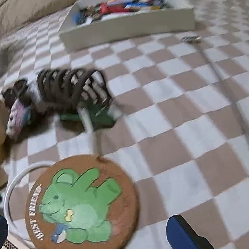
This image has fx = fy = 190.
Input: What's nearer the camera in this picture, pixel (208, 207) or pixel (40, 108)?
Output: Pixel (208, 207)
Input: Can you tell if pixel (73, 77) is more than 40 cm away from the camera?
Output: Nope
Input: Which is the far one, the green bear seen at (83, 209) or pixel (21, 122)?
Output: Pixel (21, 122)
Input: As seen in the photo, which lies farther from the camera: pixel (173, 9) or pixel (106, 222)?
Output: Pixel (173, 9)
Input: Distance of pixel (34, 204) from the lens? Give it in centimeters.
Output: Approximately 13.8 cm
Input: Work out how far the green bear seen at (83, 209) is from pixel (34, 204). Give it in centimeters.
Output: Approximately 4.6 cm
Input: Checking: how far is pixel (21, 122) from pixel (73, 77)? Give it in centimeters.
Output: Approximately 8.5 cm
